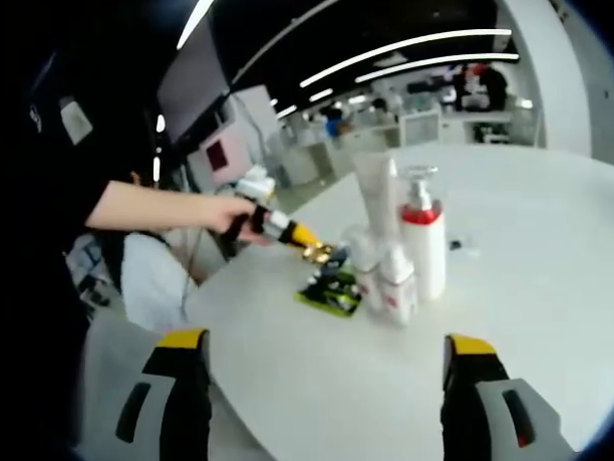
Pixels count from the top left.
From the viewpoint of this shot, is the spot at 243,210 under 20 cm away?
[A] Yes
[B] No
B
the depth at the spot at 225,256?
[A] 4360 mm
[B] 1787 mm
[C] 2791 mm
B
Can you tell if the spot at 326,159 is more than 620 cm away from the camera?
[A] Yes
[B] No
B
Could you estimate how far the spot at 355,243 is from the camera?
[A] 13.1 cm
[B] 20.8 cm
B
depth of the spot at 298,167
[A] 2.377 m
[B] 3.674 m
B
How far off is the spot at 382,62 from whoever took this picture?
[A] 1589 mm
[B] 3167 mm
B
